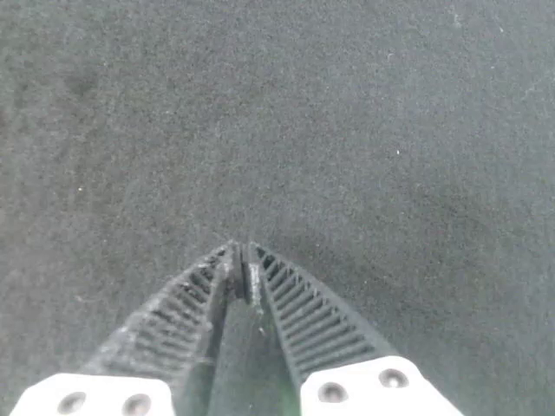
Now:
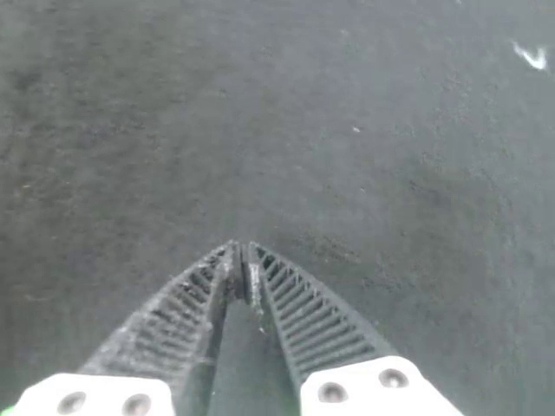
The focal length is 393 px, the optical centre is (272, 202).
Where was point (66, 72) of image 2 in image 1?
[121, 80]
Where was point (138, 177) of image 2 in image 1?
[184, 186]
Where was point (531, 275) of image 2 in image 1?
out of view
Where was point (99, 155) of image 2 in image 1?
[148, 163]
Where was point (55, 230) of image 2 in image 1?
[103, 233]
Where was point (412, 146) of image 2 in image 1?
[451, 171]
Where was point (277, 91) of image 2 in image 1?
[320, 109]
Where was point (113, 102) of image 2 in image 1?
[164, 112]
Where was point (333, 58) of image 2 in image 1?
[377, 80]
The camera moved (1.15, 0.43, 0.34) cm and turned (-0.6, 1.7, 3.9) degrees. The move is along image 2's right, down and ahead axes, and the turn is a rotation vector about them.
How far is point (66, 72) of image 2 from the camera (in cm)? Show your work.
Match in image 1: (121, 80)
Lens distortion: small
Without the rotation = (121, 80) rotated by (0.6, -1.7, -3.9) degrees = (99, 85)
Disparity in x = 99 - 66 = 33 px
Pixels from centre = 99 - 272 = -173 px
Depth = (focal length * move right - pixels from centre * move ahead) / disparity = (393 * 1.15 - (-173) * 0.34) / 33 = (451.95 - (-58.82)) / 33 = 510.77 / 33 = 15.5 cm
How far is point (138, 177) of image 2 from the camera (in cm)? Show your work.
Match in image 1: (184, 186)
Lens distortion: small
Without the rotation = (184, 186) rotated by (0.6, -1.7, -3.9) degrees = (171, 188)
Disparity in x = 171 - 138 = 33 px
Pixels from centre = 171 - 272 = -101 px
Depth = (focal length * move right - pixels from centre * move ahead) / disparity = (393 * 1.15 - (-101) * 0.34) / 33 = (451.95 - (-34.34)) / 33 = 486.29 / 33 = 14.7 cm
